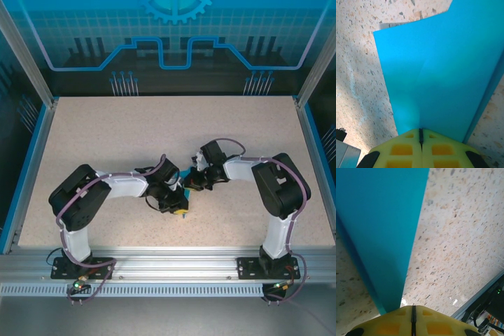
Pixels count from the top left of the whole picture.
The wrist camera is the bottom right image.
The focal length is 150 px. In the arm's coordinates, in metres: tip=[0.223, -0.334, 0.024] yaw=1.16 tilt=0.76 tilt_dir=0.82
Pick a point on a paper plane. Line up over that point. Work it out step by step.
Paper plane: pixel (378, 224)
Where the gripper would land: (400, 299)
Error right in the image ≈ -0.008 m
Error up in the image ≈ 0.060 m
Image right, in the arm's axes = (cos(yaw), sin(yaw)) = (cos(1.16), sin(1.16)) = (0.399, 0.917)
Image up, in the arm's axes = (-sin(yaw), cos(yaw)) = (-0.917, 0.399)
Move = error right * image right + error up * image up = -0.008 * (0.399, 0.917) + 0.060 * (-0.917, 0.399) = (-0.058, 0.017) m
Goal = tip + move = (0.223, -0.334) + (-0.058, 0.017) = (0.165, -0.317) m
Length of the move = sqrt((-0.058)^2 + 0.017^2) = 0.060 m
Lined up before moving (within 0.02 m)? 0.060 >= 0.02, so no
